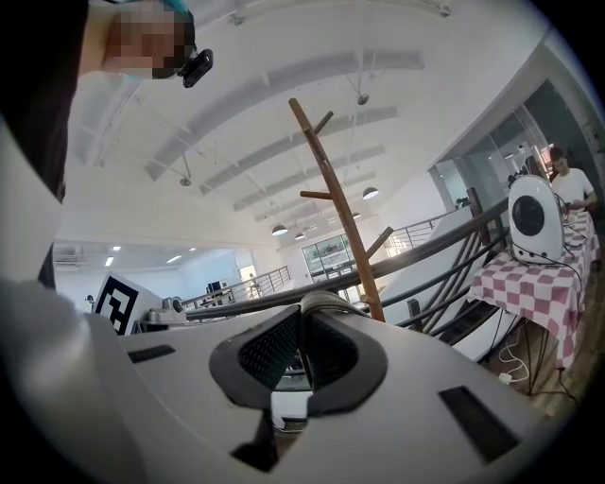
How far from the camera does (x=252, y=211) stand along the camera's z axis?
16.444ft

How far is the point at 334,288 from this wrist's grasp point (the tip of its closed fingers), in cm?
70.6

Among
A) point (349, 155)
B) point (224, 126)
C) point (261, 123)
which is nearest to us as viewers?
point (224, 126)

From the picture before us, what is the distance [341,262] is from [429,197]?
3.961m

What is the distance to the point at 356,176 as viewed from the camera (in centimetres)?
477.4

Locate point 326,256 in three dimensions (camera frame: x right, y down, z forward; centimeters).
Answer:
(100.8, 77.4, 595.1)

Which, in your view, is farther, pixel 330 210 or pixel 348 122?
pixel 330 210

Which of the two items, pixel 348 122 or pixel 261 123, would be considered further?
pixel 348 122

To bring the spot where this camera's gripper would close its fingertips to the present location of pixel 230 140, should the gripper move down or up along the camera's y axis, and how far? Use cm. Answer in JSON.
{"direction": "up", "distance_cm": 197.7}

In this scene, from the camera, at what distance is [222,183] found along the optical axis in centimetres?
338.7

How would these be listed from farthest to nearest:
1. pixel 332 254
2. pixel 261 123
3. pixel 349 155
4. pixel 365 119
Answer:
pixel 332 254 > pixel 349 155 > pixel 365 119 > pixel 261 123

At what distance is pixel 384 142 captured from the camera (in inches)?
133.97

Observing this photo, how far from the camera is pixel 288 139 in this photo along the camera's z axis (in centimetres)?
283.6

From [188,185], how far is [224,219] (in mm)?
2612

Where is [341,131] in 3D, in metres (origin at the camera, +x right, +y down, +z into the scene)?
(0.937, -2.569, 2.907)

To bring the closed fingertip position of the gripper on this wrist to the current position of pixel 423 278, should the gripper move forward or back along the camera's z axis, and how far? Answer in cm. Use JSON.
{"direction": "forward", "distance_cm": 184.2}

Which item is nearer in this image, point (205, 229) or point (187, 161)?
point (187, 161)

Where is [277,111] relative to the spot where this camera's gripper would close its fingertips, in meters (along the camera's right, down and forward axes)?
(-0.450, -2.350, 1.939)

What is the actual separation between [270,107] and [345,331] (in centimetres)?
302.0

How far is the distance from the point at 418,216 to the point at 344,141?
3.108m

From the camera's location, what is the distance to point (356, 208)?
614.5 centimetres

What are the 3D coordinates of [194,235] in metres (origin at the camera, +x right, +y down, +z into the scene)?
(-3.121, -0.073, 3.527)

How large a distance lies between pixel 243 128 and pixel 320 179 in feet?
9.713

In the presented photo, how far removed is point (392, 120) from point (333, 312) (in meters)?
4.596

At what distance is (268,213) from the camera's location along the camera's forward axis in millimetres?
5247

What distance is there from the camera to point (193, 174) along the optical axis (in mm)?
2624

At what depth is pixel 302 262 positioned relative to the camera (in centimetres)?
595.7
